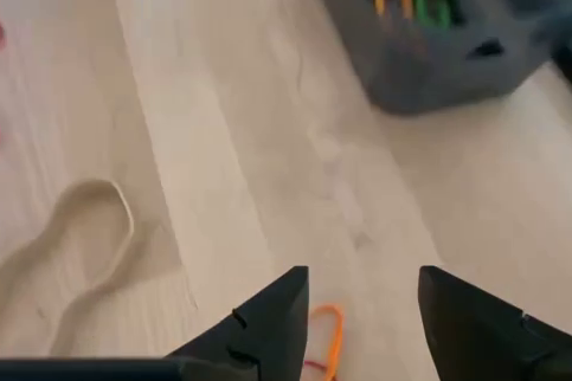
The camera sees the dark grey bin located at (426, 69) at a depth of 8in.
Laterally, the dark grey bin located at (426, 69) lies away from the gripper tips by 2in right.
For the jaws to point directly at the dark grey bin located at (426, 69), the camera frame direction is up.
